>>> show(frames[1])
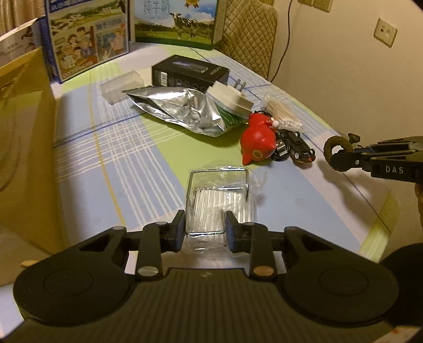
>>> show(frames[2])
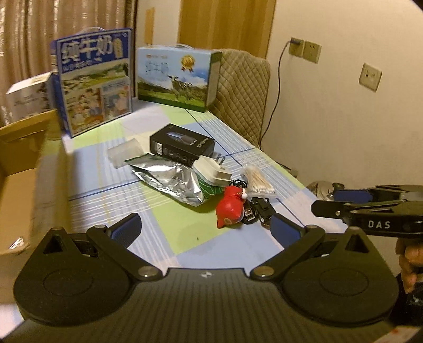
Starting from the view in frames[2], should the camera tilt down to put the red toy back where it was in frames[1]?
yes
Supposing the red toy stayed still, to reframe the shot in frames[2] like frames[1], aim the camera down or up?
down
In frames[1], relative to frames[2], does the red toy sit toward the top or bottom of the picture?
top
